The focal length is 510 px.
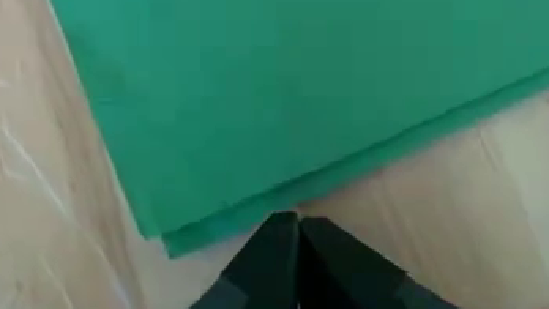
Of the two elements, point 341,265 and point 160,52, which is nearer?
point 341,265

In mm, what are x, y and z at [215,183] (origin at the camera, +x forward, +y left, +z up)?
(103, 12, -6)

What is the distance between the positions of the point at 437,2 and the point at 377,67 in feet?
0.057

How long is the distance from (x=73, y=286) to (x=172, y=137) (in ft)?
0.123

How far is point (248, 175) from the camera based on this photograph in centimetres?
10.3

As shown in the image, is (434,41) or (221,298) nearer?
(221,298)

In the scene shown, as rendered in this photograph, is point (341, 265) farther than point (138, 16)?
No

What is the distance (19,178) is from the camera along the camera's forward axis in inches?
4.16

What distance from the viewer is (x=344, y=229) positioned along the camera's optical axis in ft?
0.338

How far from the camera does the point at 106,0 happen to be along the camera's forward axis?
10.5 cm

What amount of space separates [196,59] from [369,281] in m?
0.057

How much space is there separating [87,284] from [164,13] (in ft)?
0.192

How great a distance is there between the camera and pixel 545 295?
101 millimetres

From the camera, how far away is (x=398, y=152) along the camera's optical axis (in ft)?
0.338

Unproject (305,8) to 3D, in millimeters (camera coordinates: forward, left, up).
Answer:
(104, -6, 29)

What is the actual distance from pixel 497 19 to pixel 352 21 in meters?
0.028

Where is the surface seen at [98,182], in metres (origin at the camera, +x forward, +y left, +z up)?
(0.105, 0.037, -0.006)

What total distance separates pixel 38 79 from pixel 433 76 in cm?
8.1

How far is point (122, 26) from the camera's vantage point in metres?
0.105

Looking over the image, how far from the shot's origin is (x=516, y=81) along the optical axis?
0.102 metres

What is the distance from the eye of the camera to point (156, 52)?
0.105 m
